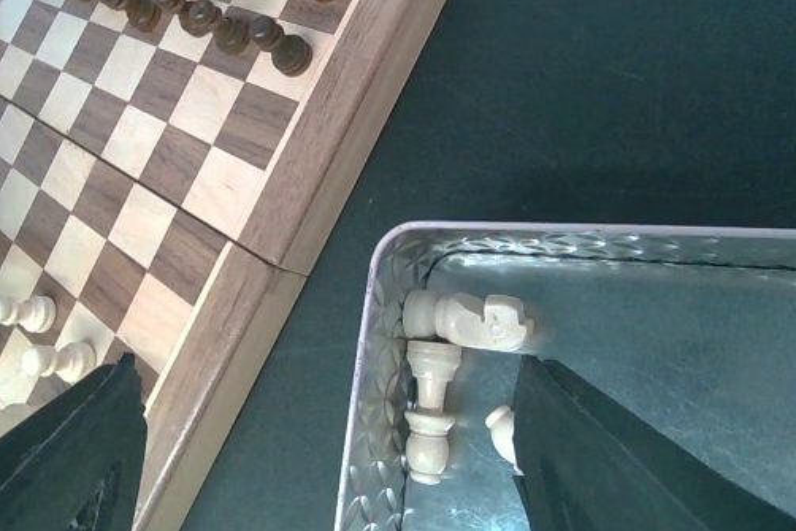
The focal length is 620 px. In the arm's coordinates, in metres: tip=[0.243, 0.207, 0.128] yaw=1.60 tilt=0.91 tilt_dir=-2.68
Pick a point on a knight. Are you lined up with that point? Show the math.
Knight: at (463, 317)
Spot straight below the gripper: (510, 399)
Gap right in the image ≈ -0.007 m
Gap up in the image ≈ 0.024 m
Image right, in the arm's axes = (cos(yaw), sin(yaw)) = (cos(1.60), sin(1.60)) = (-0.029, 1.000)
Image up, in the arm's axes = (-sin(yaw), cos(yaw)) = (-1.000, -0.029)
Move = gap right × image right + gap up × image up = -0.007 × (-0.029, 1.000) + 0.024 × (-1.000, -0.029) = (-0.024, -0.008) m
New position = tip + move = (0.243, 0.207) + (-0.024, -0.008) = (0.219, 0.199) m
Distance to move = √((-0.024)² + (-0.008)²) = 0.025 m
Lined up (within 0.02 m)? 0.025 ≥ 0.02, so no
